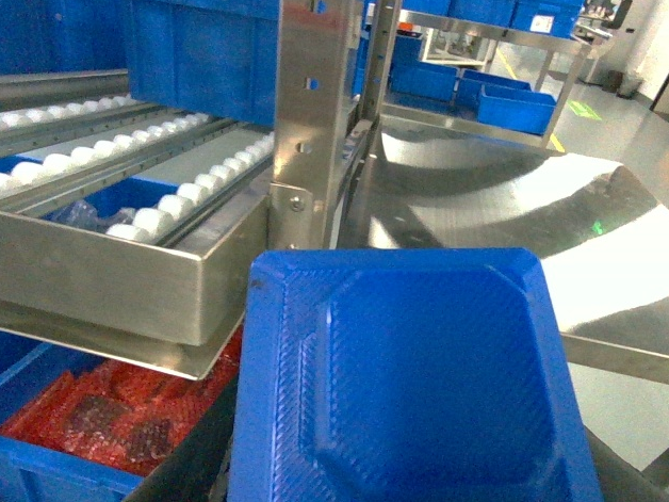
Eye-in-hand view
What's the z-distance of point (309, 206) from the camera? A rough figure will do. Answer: 14 inches
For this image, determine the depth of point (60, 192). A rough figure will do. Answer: 16 inches
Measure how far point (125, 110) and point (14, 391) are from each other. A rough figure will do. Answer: 18 inches
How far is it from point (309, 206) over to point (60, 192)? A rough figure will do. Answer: 10 inches
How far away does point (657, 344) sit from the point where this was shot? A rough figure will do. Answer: 17 inches
